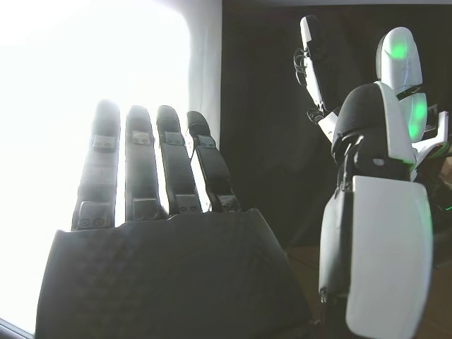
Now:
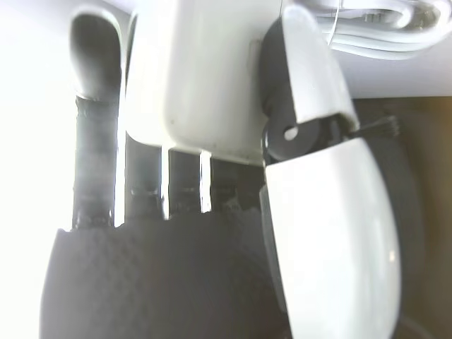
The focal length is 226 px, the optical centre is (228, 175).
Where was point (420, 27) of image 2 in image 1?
out of view
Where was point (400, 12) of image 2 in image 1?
out of view
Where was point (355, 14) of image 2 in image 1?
out of view
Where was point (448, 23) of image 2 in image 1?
out of view
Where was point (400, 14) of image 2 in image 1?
out of view
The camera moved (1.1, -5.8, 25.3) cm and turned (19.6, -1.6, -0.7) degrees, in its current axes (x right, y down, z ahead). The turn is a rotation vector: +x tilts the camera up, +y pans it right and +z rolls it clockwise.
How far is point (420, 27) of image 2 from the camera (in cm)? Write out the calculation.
Match in image 1: out of view, so can't triangulate
Depth by eye ~ 17.9 cm
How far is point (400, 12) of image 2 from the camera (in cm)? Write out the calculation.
Match in image 1: out of view, so can't triangulate
Depth by eye ~ 16.5 cm
